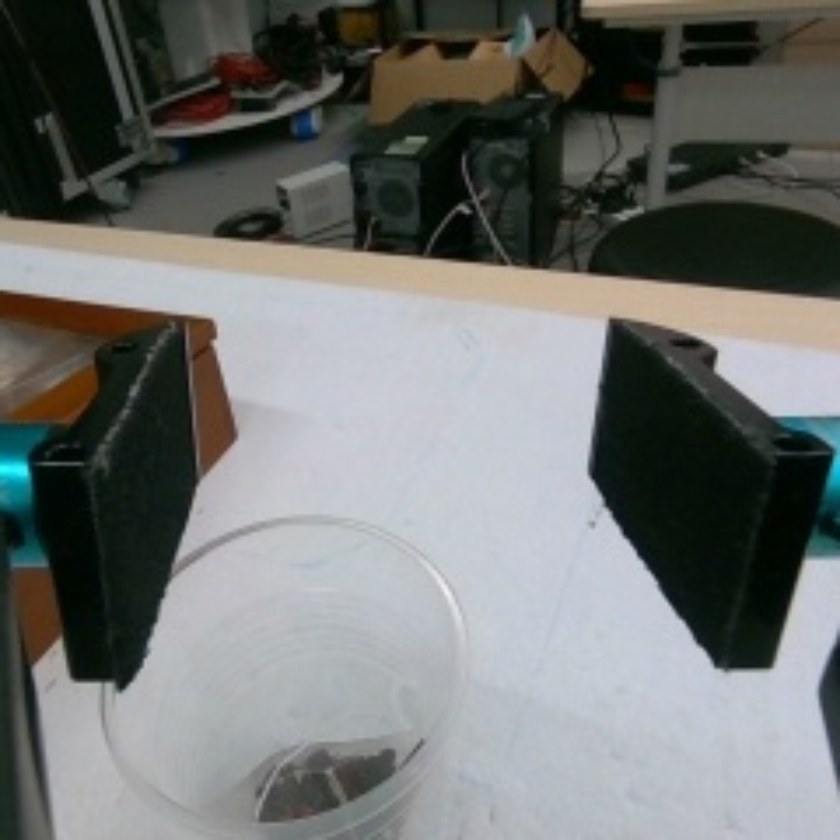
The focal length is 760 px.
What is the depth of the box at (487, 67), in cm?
241.8
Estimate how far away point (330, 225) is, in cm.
210.8
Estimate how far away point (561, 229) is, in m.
1.90
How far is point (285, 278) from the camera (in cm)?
47.5
